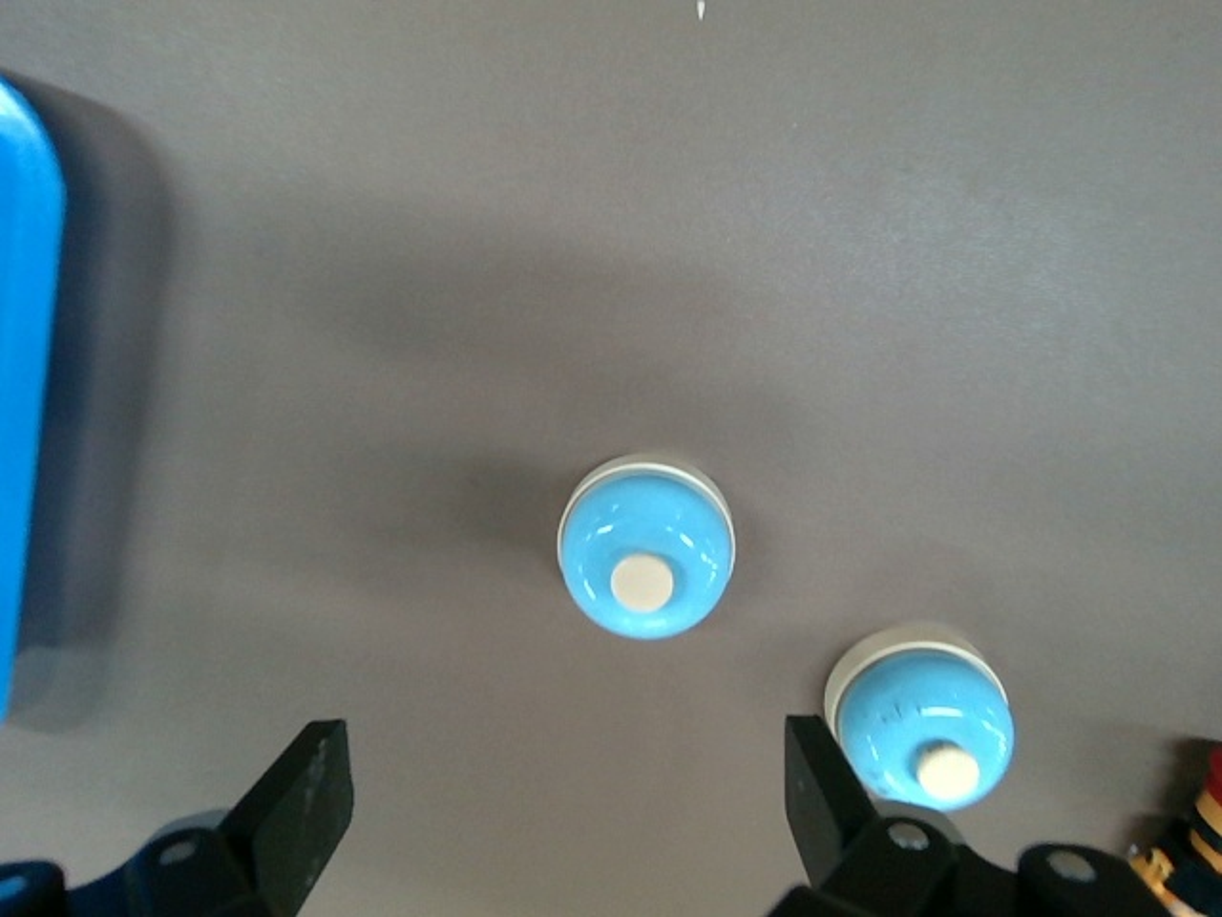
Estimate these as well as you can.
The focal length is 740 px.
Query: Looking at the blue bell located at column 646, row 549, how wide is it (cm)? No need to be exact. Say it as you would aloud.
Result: six centimetres
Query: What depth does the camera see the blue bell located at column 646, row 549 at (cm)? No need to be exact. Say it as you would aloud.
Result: twenty-three centimetres
